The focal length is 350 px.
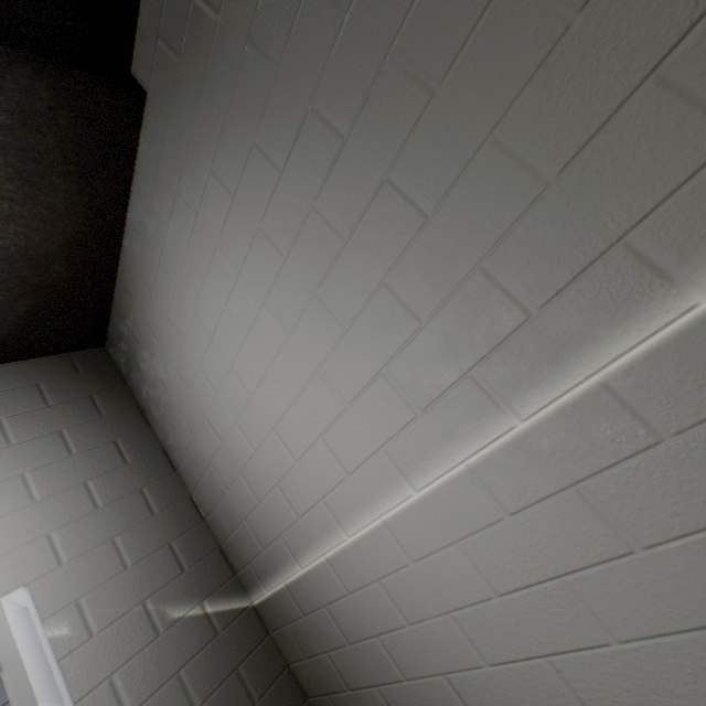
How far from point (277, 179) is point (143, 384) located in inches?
63.2

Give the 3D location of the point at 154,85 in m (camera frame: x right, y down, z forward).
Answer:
(-0.79, -1.07, 1.41)

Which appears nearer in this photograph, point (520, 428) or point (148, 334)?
point (520, 428)

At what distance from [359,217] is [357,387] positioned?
50cm

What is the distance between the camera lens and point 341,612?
1.41 metres

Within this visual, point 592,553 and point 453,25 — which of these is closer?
point 453,25

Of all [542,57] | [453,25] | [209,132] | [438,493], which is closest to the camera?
[542,57]

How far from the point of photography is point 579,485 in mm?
779

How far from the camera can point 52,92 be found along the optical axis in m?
1.27

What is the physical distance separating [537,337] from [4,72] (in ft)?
6.00

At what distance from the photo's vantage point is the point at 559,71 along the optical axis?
2.13 ft

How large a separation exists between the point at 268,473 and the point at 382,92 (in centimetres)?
140

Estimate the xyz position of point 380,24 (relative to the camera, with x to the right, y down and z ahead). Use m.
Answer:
(0.06, -0.77, 0.83)

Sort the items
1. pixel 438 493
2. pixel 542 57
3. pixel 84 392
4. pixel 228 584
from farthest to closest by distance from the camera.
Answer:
pixel 84 392 → pixel 228 584 → pixel 438 493 → pixel 542 57

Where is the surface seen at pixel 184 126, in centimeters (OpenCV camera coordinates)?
(-64, -87, 135)

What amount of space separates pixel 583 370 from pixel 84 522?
7.18 ft

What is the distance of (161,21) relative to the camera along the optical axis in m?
1.30

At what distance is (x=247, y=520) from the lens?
171cm

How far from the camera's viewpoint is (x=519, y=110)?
70 cm

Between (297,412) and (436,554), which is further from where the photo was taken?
(297,412)

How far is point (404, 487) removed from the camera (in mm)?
1080

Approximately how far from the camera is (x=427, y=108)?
31.6 inches

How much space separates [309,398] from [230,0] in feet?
4.19
